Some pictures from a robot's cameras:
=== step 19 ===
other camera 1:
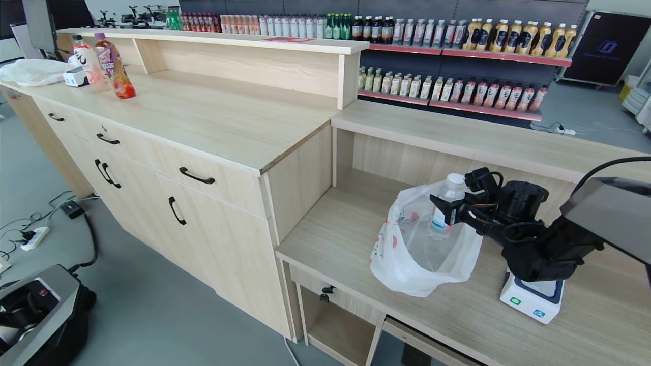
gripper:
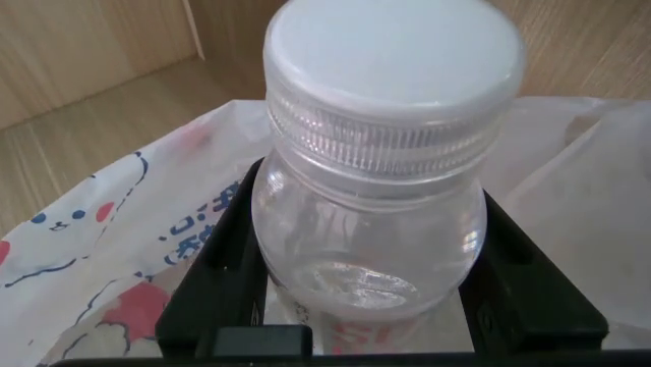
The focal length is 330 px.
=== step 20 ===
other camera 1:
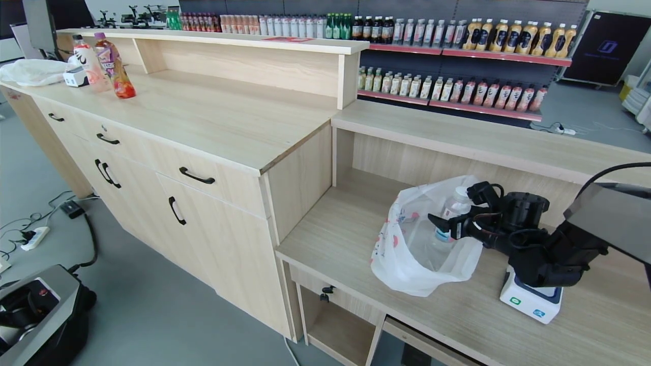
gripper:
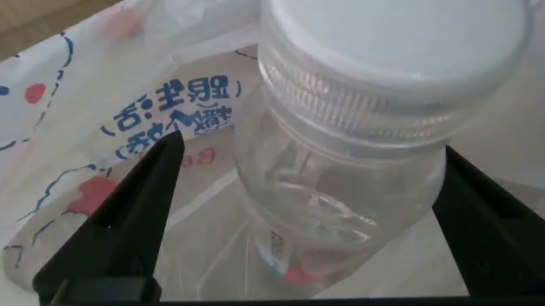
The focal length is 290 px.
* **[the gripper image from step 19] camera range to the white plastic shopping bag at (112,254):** 20.3 cm.
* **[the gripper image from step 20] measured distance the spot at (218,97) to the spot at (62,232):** 14.1 cm.
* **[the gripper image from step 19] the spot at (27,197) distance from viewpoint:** 27.1 cm.
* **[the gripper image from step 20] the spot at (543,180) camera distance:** 22.6 cm.
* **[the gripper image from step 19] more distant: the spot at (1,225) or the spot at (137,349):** The spot at (1,225).
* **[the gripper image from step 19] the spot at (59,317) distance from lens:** 19.1 cm.
